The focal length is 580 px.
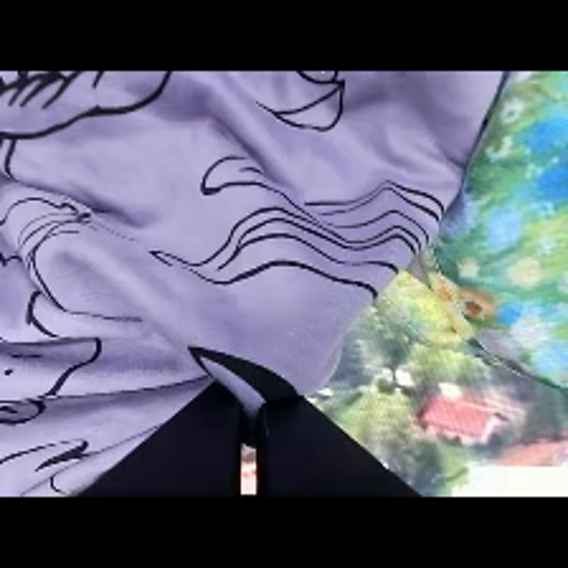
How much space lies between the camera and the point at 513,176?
0.671 feet

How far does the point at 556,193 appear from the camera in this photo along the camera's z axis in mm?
202

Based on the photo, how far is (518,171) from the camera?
203 mm

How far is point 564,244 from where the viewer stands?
207mm

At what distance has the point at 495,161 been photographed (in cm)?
20.6

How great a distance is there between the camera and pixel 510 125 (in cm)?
20.2

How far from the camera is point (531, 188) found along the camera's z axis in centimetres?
20.4
